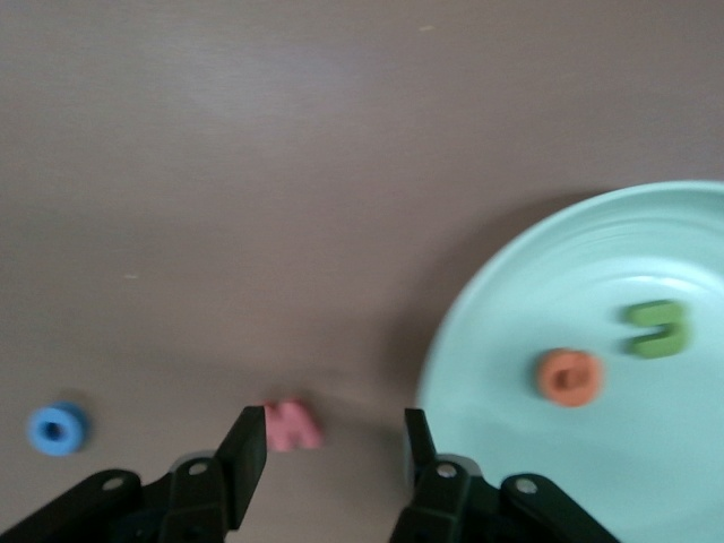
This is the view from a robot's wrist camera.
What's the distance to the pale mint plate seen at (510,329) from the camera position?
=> From where the picture was taken, the pale mint plate seen at (510,329) is about 19.4 cm away.
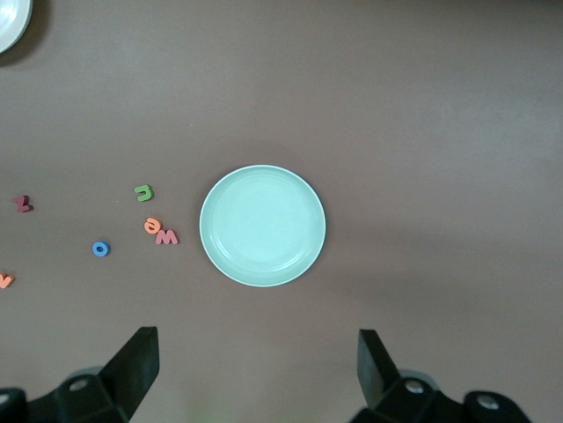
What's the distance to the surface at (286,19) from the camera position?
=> From where the picture was taken, the surface at (286,19) is about 49.9 cm away.
